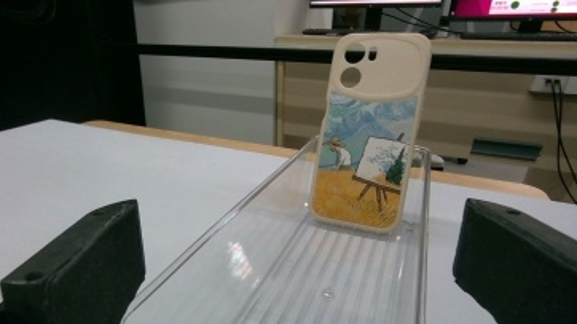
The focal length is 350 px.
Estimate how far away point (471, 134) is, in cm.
130.4
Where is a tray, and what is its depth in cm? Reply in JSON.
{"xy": [287, 302], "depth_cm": 22.3}
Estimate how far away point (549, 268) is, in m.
0.068
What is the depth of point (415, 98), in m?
0.281
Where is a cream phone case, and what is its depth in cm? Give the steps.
Pixel: (378, 79)
Edge pixels: (354, 223), (385, 34)
Size in the image = √((385 − 354)² + (223 − 34)²) = 192 px
Physical size ≈ 16.3 cm
Distance from the camera = focal length × physical size / size in the image = 350 × 16.3 / 192 = 29.7 cm
